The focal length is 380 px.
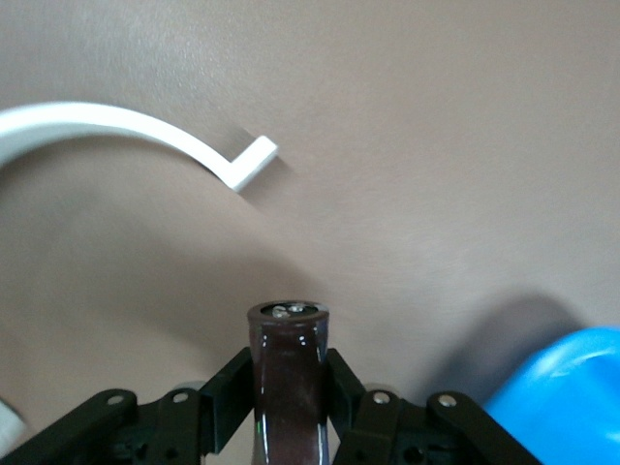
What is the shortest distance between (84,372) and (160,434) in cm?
11.1

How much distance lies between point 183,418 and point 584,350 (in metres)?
0.172

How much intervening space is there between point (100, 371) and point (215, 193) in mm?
102

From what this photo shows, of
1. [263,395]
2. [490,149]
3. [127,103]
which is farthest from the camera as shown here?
[490,149]

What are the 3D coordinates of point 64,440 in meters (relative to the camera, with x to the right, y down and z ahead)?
(-0.061, 0.050, 0.091)

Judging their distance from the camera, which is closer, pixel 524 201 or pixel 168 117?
pixel 168 117

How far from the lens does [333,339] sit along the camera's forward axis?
0.620 feet

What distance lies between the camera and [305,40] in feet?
0.555

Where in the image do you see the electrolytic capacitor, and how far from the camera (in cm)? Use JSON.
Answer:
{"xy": [288, 373], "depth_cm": 12.5}

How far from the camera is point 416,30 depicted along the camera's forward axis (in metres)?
0.174

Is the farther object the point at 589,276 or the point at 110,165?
the point at 589,276

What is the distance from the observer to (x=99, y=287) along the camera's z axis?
0.173 metres

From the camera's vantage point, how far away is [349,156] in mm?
178

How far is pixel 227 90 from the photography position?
168mm

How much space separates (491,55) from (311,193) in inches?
4.30

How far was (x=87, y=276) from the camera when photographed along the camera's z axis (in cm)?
17.2

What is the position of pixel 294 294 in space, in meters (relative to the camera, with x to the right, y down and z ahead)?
(-0.009, 0.028, 0.184)

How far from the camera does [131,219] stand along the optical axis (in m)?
0.171
